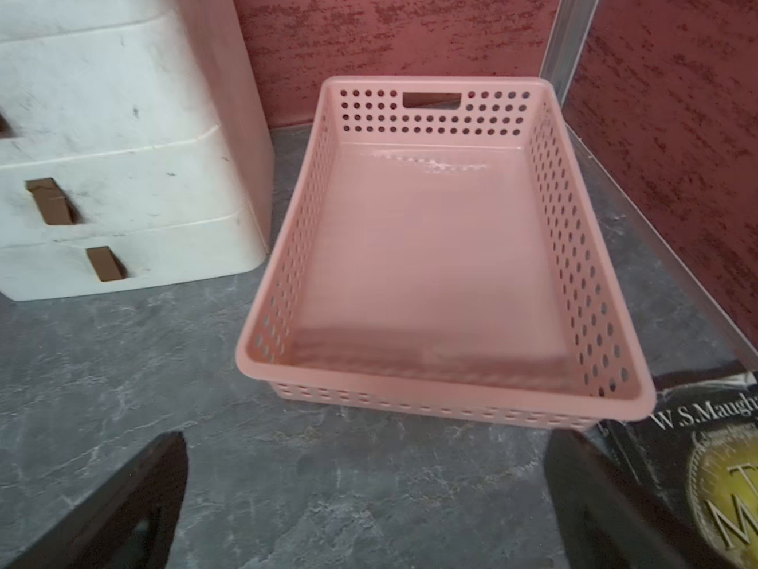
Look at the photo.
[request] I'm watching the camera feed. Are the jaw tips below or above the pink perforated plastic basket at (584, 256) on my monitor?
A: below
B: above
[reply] A
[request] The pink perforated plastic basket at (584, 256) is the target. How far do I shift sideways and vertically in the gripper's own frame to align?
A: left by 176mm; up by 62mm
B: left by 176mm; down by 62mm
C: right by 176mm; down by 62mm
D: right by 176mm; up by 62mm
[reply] C
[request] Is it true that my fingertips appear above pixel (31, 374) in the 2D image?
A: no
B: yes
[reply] A
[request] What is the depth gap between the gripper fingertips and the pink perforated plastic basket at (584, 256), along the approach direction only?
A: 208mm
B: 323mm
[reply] A
